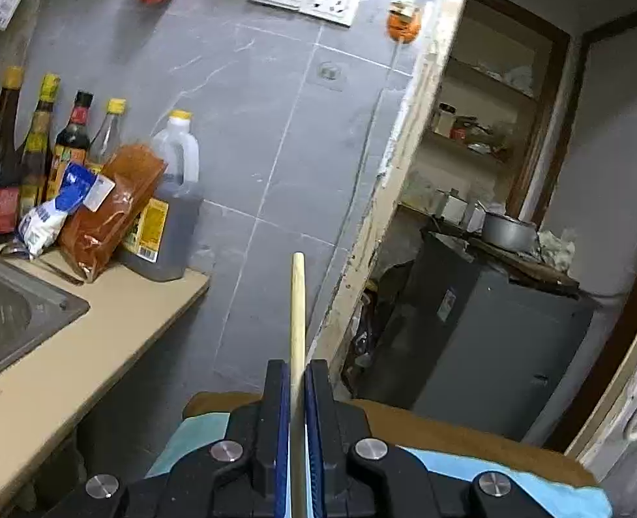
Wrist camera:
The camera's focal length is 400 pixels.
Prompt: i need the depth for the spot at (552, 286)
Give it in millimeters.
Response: 1086

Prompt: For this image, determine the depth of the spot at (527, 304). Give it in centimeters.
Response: 103.6

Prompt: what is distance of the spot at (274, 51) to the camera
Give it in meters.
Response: 0.574

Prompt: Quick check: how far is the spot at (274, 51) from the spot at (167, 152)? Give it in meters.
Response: 0.233

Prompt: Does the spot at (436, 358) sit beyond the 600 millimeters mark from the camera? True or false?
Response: true

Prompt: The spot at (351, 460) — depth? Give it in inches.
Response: 3.0

